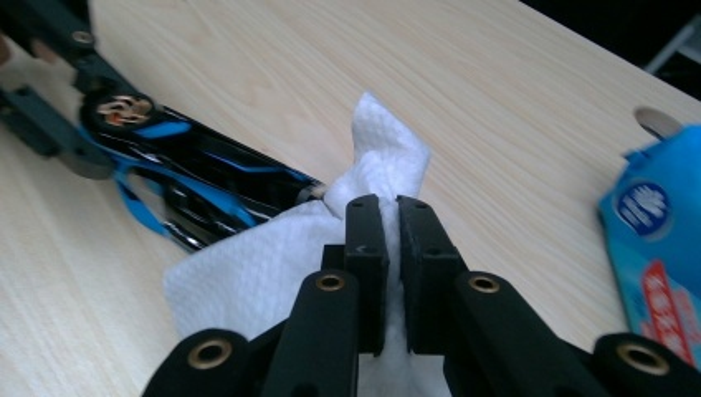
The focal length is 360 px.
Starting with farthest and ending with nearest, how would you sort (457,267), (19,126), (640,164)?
(640,164) > (19,126) > (457,267)

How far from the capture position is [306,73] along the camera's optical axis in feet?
0.89

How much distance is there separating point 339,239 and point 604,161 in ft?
0.86

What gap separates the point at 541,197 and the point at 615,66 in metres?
0.24

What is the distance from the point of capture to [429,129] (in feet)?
0.84

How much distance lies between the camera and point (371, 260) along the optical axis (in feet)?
0.23

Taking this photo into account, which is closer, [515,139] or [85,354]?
[85,354]

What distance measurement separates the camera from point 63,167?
18.9 cm

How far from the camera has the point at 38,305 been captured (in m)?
0.15

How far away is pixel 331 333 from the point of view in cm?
5.4

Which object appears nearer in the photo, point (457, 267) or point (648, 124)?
point (457, 267)

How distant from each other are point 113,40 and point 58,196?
0.14m

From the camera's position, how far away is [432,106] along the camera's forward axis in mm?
273

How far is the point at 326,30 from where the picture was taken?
31.3cm

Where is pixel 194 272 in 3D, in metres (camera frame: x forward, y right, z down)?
(0.113, -0.049, 0.023)

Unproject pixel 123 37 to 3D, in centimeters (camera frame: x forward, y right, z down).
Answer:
(26.2, -16.7, -11.8)

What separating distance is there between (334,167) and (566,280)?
0.15 meters
